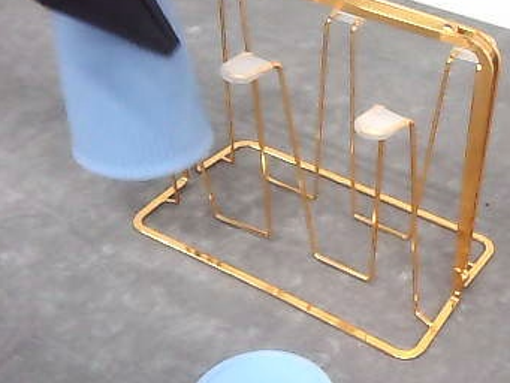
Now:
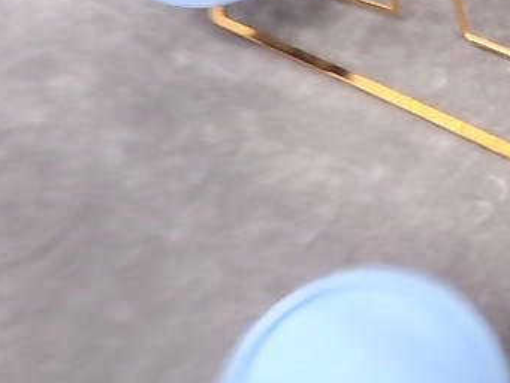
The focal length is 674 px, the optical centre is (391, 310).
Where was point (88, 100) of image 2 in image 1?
[29, 270]
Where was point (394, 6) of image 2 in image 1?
[268, 232]
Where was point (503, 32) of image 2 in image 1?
[338, 255]
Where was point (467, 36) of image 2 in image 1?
[315, 255]
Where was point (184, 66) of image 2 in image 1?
[110, 254]
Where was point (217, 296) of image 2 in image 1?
out of view
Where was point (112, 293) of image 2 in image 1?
out of view
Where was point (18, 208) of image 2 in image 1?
out of view
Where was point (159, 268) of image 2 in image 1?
out of view
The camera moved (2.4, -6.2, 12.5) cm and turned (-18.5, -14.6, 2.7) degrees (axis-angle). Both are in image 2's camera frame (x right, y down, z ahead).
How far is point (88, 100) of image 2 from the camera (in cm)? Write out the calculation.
Match in image 1: (29, 270)
Lens distortion: small
Corrected for the turn = (29, 270) rotated by (18.5, 14.6, -2.7) degrees = (206, 67)
Parallax in x = 206 - 88 = 118 px
Pixels from centre = 206 - 391 = -185 px
Depth = (focal length · move right - pixels from centre · move ahead) / parallax = (674 · 2.4 - (-185) · 12.5) / 118 = (1617.6 - (-2312.5)) / 118 = 3930.1 / 118 = 33.3 cm
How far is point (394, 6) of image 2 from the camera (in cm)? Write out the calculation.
Match in image 1: (268, 232)
Lens distortion: small
Corrected for the turn = (268, 232) rotated by (18.5, 14.6, -2.7) degrees = (430, -1)
Parallax in x = 430 - 394 = 36 px
Pixels from centre = 430 - 391 = 39 px
Depth = (focal length · move right - pixels from centre · move ahead) / parallax = (674 · 2.4 - 39 · 12.5) / 36 = (1617.6 - 487.5) / 36 = 1130.1 / 36 = 31.4 cm
